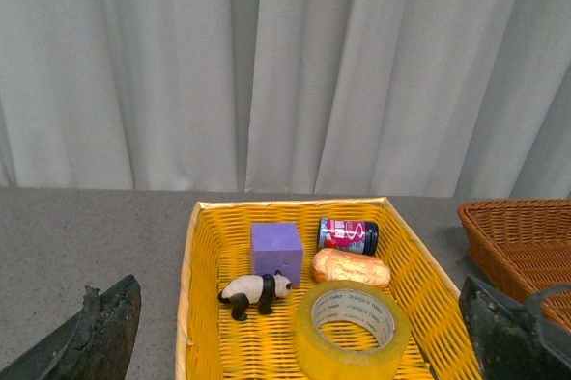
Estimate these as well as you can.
With respect to the fingers, the yellow woven tray at [239, 368] is located on the left.
With respect to the fingers, the yellow tape at [351, 373] is located on the right.
In the pointing direction, the distance still to close between the jaws and the yellow tape at [351, 373] is 15.0 cm.
To line the gripper up with the yellow tape at [351, 373] in its own frame, it must move 22.8 cm down.
Along the gripper's pointing direction, the yellow woven tray at [239, 368] lies ahead of the fingertips by 17.9 cm.
